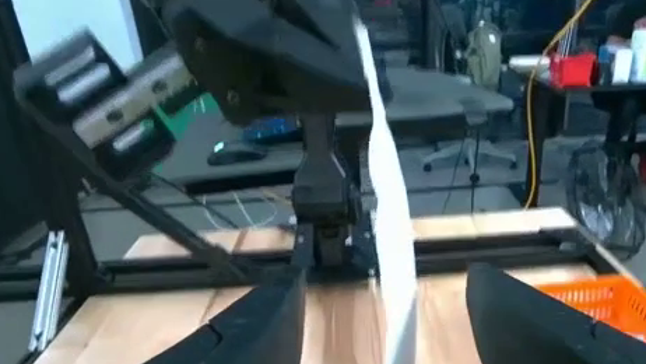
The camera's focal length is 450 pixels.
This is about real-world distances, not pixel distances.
Between the spot at pixel (625, 139) and the spot at pixel (318, 273), the distance is 2.45 m.
Between the spot at pixel (534, 51) and the spot at pixel (498, 198), the distance is 1.33 m.
Between the spot at pixel (267, 352) and the spot at pixel (553, 23), the distance is 3.88 m.
The z-distance from the camera to the spot at pixel (318, 273) is 0.64 m.
Seen from the camera, the spot at pixel (160, 74) lies at a depth of 0.18 m.
Along the camera's viewing axis, the spot at pixel (625, 139) is 2.39 m out.
The nearer to the camera, of the spot at pixel (553, 23) and the spot at pixel (267, 352), is the spot at pixel (267, 352).
From where the picture was taken, the spot at pixel (498, 198) is about 2.75 m away.
